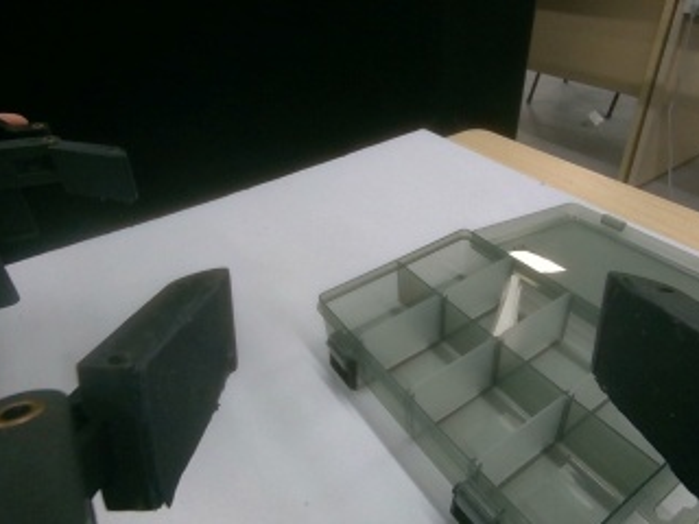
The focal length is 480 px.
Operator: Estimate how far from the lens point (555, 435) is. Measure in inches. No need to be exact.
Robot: Roughly 10 in.
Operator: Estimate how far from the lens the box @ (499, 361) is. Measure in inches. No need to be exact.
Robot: Roughly 11 in.
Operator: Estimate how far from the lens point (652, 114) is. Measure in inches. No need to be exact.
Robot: Roughly 61 in.
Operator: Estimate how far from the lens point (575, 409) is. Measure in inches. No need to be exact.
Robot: Roughly 9 in.
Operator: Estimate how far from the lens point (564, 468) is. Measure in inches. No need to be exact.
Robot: Roughly 9 in.
